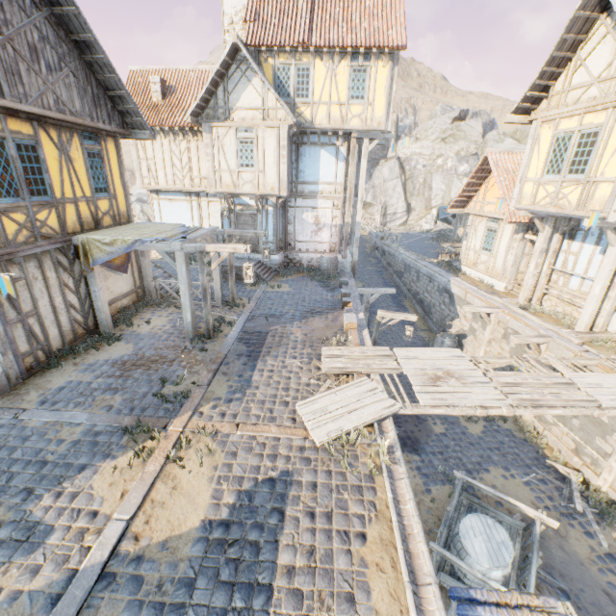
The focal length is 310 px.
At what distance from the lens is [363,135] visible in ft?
48.3

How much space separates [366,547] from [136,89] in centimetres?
2144

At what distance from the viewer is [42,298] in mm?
7836

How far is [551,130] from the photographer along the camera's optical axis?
10375mm

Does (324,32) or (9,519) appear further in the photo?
(324,32)

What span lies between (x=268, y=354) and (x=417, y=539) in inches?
223

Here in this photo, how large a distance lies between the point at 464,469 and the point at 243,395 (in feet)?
23.9

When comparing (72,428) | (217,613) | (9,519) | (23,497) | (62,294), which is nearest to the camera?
(217,613)

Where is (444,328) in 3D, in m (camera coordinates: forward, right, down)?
(16.92, 7.48, 1.14)

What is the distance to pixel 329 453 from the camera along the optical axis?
227 inches

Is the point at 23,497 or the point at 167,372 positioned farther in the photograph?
the point at 167,372

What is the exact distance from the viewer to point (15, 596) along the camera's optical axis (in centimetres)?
369

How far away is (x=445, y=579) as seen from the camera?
615cm

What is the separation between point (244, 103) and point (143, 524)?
15653mm

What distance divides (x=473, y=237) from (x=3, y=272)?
19.5 m

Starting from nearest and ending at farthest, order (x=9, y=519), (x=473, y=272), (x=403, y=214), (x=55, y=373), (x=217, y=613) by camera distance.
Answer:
(x=217, y=613) < (x=9, y=519) < (x=55, y=373) < (x=473, y=272) < (x=403, y=214)

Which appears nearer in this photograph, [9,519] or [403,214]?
[9,519]

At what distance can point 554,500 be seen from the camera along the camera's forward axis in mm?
8609

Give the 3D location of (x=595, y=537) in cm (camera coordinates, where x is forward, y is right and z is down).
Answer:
(772, 720, 575)

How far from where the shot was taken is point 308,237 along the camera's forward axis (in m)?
16.9

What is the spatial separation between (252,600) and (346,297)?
9.78 meters

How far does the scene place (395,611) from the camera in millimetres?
3682

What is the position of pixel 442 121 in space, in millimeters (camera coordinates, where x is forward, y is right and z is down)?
(48031, 20939, -29044)
